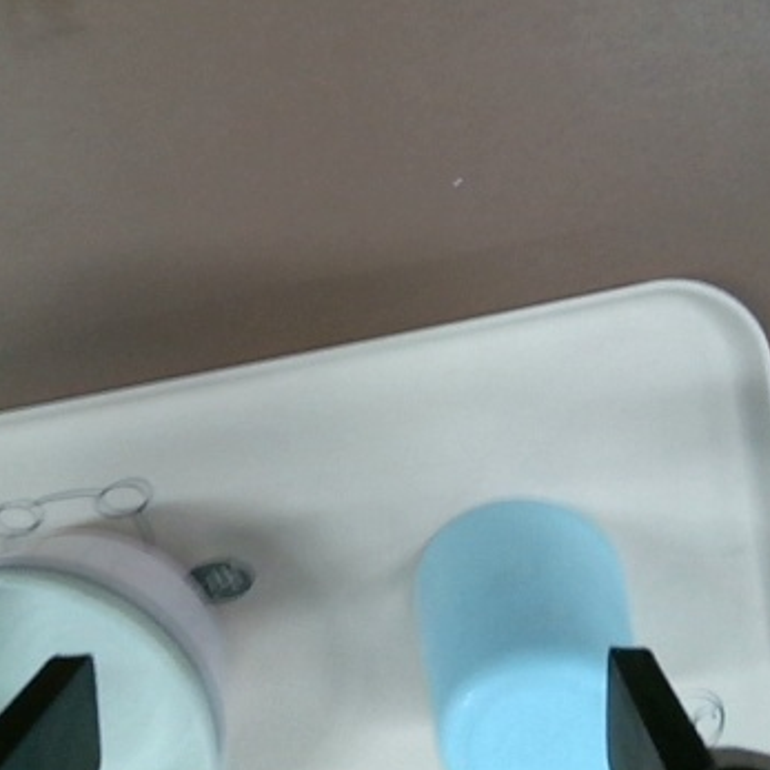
Q: Question for the scene: gripper goes 3 inches ahead in its facing direction — is the light blue cup at (527, 669) still beyond it? Yes or no?
A: No
Q: Please state the horizontal and vertical adjustment that aligns the gripper's axis with the light blue cup at (527, 669). Tell me briefly.
A: Shift 1.6 inches right and 1.0 inches down.
Q: the depth at the beige tray at (358, 447)? Tell me briefly.
A: Its depth is about 11.7 inches.
